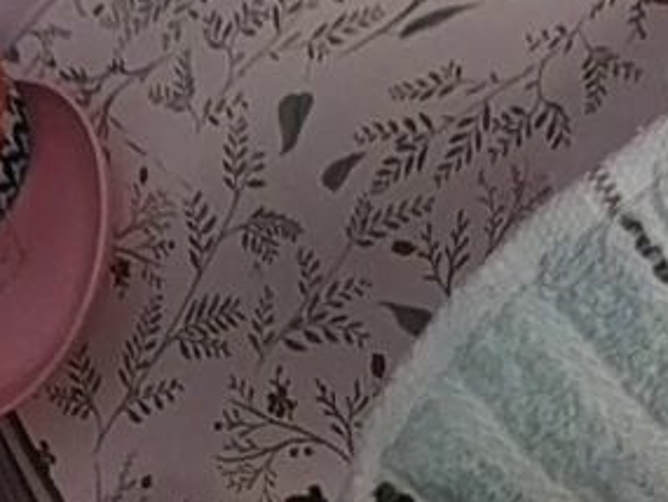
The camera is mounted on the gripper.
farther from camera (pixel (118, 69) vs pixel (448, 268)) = Pixel (118, 69).
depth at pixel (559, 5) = 13.0 inches.
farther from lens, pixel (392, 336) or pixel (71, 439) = Pixel (71, 439).
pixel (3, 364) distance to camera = 16.2 inches.
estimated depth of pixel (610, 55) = 12.4 inches.
